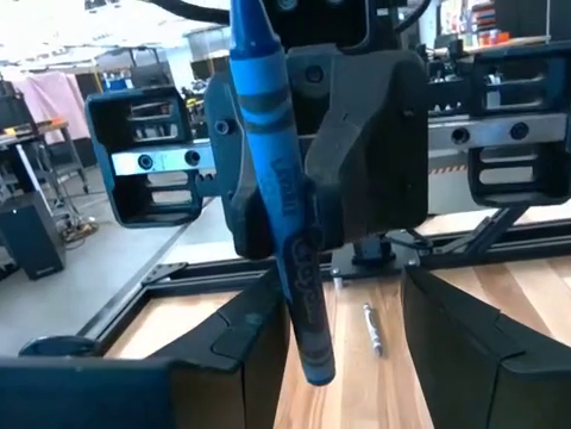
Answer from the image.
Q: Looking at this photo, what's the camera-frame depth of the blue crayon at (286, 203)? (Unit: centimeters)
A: 7.3 cm.
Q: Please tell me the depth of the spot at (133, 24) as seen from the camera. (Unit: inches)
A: 206.0 in or so.
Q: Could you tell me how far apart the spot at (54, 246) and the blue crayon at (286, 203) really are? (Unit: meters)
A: It's about 3.674 m.
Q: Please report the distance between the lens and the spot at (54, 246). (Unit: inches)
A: It's about 127.3 in away.
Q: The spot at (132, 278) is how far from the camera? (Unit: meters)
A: Looks like 2.822 m.
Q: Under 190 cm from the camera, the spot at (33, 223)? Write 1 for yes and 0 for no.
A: 0
